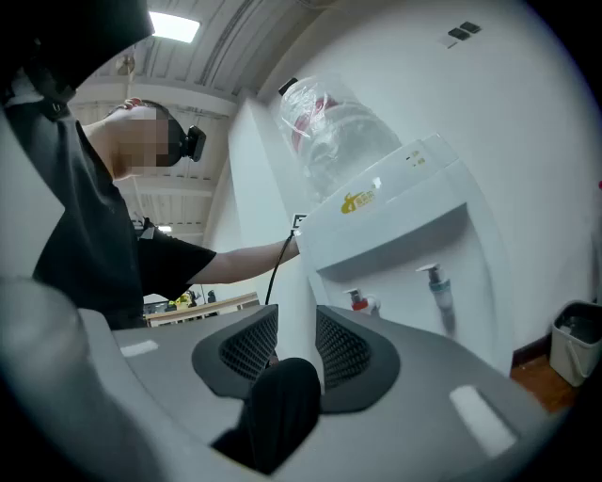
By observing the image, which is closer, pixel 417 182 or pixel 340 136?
pixel 417 182

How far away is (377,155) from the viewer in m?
0.235

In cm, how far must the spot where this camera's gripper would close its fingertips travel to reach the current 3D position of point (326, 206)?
16.8

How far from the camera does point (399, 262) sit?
6.97 inches

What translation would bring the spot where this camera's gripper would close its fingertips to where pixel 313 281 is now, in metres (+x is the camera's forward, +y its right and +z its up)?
(0.149, 0.034, -0.029)

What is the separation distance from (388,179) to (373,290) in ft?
0.548

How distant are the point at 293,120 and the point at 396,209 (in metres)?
0.364

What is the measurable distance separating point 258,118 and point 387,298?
136.4cm

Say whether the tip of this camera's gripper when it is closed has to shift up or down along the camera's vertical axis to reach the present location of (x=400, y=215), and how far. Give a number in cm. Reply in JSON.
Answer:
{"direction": "up", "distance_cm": 8.1}

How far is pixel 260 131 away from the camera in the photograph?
2.699 feet

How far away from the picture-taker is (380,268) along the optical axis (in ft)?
0.645

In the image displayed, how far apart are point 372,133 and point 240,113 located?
154.7 centimetres

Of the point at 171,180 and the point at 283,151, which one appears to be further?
the point at 171,180

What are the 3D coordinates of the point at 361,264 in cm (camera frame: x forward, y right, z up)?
(21.4, 10.0, -4.2)

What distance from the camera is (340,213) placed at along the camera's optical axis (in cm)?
21.0

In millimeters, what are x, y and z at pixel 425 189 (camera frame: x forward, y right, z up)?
(127, 146, 56)

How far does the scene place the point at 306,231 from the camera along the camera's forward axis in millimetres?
262

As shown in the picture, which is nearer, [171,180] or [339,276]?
[339,276]

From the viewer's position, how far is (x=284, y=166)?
785 mm

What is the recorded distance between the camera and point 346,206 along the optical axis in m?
0.202

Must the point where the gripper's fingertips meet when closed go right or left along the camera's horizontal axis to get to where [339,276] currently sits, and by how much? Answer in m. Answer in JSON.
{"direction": "right", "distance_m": 0.077}

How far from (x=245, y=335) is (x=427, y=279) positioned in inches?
8.73

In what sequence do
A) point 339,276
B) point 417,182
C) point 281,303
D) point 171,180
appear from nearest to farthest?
point 417,182, point 339,276, point 281,303, point 171,180

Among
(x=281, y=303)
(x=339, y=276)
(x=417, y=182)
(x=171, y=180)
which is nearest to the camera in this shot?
(x=417, y=182)

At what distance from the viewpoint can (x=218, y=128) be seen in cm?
157.4

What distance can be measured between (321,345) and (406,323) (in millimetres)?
170

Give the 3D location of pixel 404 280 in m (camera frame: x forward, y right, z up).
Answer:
(0.173, 0.153, -0.061)
